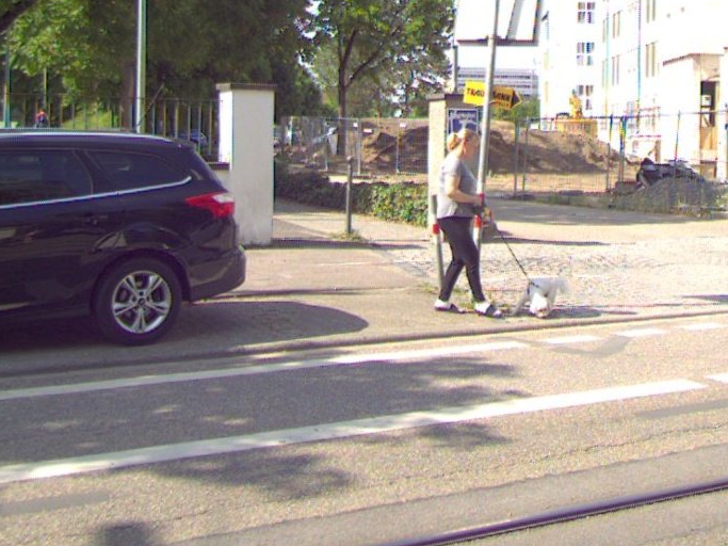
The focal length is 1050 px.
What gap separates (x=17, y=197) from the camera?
7.35 m

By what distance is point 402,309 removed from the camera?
9046 mm

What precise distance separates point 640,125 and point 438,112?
67.7m

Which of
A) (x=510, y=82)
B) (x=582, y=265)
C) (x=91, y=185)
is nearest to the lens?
(x=91, y=185)

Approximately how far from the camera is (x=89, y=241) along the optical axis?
7718 mm

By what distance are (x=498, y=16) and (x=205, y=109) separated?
4467mm

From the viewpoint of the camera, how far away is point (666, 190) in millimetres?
24708

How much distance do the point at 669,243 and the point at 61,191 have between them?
9.35 metres

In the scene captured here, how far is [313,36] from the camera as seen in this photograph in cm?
4186

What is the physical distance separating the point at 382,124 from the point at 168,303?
4050 centimetres

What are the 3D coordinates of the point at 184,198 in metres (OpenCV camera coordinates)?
(-1.36, -0.56, 8.09)

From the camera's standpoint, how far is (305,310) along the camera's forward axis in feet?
29.6

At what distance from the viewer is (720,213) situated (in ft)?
60.8

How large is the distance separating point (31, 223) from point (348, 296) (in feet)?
10.4

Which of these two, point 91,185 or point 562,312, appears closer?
point 91,185

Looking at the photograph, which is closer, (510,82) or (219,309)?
(219,309)

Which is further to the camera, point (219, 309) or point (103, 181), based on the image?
point (219, 309)

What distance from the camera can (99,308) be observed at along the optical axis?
25.9 ft

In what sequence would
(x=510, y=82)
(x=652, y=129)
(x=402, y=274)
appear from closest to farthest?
1. (x=510, y=82)
2. (x=402, y=274)
3. (x=652, y=129)

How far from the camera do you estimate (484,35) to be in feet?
31.5

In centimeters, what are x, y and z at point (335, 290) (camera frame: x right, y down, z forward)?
(-26, 14, 985)

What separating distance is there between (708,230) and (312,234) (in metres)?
6.35

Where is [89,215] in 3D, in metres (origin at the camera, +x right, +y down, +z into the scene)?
(-1.93, -0.40, 7.51)
